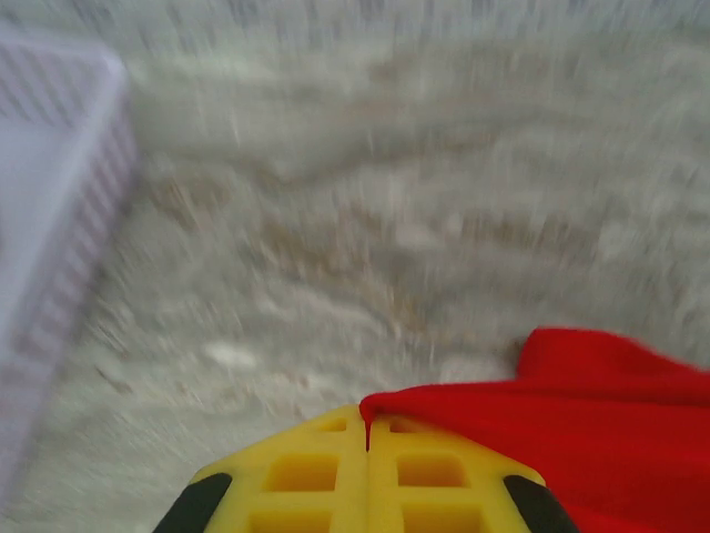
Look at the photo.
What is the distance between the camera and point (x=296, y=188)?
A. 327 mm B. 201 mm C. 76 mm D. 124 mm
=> A
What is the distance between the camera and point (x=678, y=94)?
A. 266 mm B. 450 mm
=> B
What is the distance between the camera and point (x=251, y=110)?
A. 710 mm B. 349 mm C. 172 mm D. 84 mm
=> B
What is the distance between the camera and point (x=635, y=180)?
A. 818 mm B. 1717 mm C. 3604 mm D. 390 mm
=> D
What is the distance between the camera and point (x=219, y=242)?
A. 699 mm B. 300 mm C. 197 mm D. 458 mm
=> B
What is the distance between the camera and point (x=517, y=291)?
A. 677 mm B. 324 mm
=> B
